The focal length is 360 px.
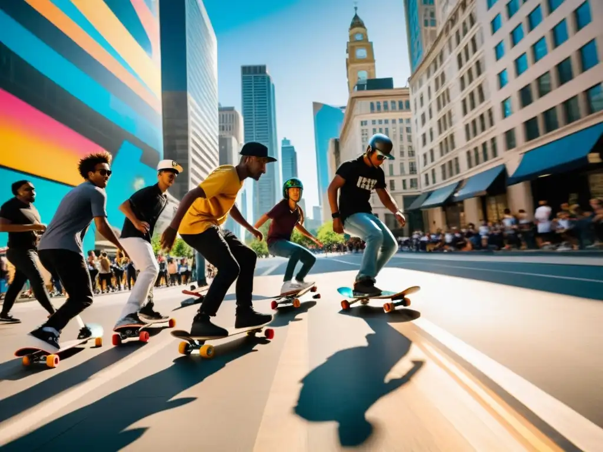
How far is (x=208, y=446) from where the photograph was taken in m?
1.53

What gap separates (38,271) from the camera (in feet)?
15.8

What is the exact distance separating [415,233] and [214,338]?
30.9 meters

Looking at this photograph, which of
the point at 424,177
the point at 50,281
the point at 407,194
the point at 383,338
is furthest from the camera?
the point at 407,194

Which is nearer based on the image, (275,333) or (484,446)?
(484,446)

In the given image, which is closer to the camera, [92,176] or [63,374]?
[63,374]

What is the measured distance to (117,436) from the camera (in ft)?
5.42

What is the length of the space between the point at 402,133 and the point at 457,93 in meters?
42.9

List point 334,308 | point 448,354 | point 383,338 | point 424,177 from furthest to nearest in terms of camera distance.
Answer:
point 424,177, point 334,308, point 383,338, point 448,354

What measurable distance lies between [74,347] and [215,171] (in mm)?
2310

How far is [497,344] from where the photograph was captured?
2.80 meters

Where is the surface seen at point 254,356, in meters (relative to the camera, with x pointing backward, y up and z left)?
(-2.97, -1.08, 0.39)

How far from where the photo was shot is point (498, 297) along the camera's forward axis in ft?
16.3

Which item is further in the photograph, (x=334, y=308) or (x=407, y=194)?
(x=407, y=194)

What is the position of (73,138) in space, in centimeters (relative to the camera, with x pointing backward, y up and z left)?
(-1998, 489, 1264)

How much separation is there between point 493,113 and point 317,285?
94.9 ft

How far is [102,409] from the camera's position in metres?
2.01

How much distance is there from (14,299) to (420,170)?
163 ft

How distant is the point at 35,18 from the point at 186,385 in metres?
21.8

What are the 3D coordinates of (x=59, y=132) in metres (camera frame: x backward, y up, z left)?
(-18.53, 4.81, 12.48)

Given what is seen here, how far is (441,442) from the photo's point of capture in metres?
1.48

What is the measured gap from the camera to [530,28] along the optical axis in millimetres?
25250

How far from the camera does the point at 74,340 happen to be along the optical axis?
3611 mm
